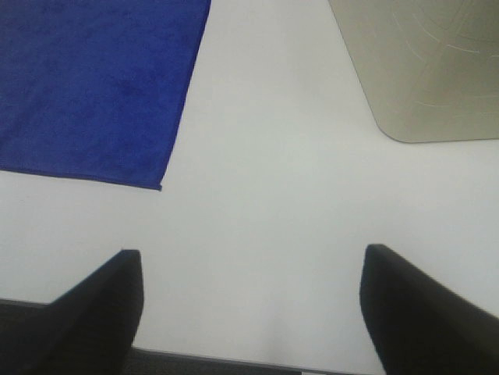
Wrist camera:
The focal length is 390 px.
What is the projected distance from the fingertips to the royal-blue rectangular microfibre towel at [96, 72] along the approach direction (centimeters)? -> 37.4 cm.
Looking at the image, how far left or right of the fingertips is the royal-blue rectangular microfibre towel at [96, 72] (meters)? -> Left: 0.172 m.
